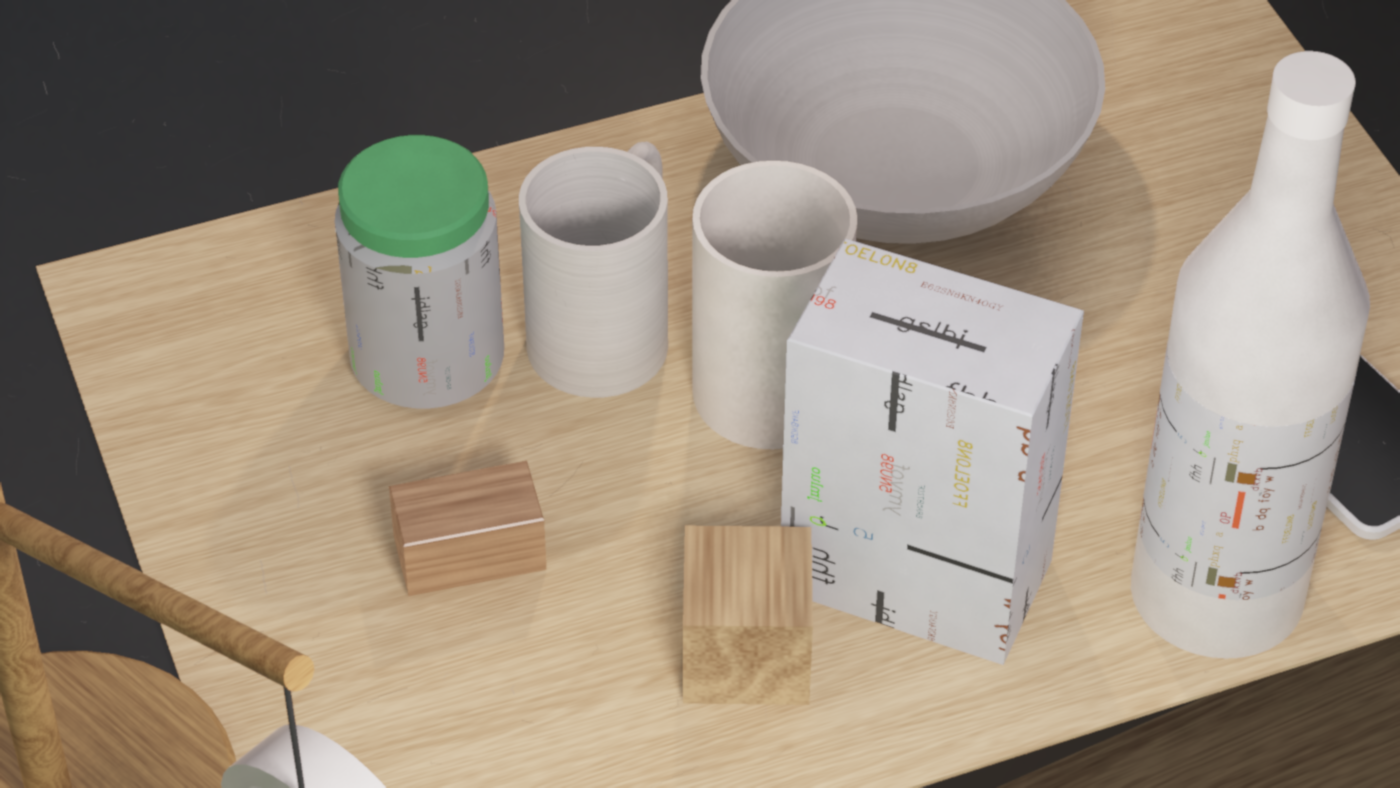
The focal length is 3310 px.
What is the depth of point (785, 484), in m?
1.393
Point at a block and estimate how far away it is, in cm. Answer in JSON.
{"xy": [468, 528], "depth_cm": 142.4}
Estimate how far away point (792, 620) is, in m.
1.367
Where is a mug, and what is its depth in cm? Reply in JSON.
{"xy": [596, 290], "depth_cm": 147.1}
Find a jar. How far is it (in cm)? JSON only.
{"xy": [420, 271], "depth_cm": 144.5}
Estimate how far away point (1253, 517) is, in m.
1.352
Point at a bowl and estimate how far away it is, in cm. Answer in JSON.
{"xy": [909, 102], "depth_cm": 165.0}
